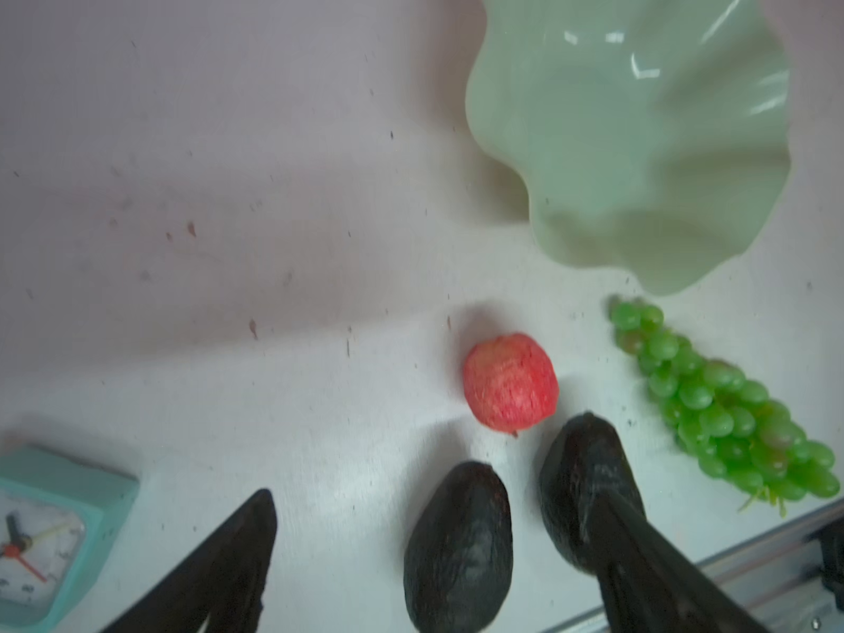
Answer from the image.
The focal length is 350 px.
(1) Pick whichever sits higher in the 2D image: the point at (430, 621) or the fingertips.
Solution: the fingertips
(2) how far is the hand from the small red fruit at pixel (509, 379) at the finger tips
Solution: 4.4 inches
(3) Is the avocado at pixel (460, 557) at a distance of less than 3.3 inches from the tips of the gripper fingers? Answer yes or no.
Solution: no
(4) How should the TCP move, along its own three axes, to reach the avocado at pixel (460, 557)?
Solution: right 0.7 inches, down 4.1 inches, forward 2.0 inches
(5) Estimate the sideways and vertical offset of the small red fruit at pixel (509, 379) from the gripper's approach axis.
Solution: right 1.8 inches, down 1.2 inches
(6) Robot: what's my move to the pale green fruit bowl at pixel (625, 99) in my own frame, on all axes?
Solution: right 6.0 inches, up 4.0 inches, forward 9.7 inches
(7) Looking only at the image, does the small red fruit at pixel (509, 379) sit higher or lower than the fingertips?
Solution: higher
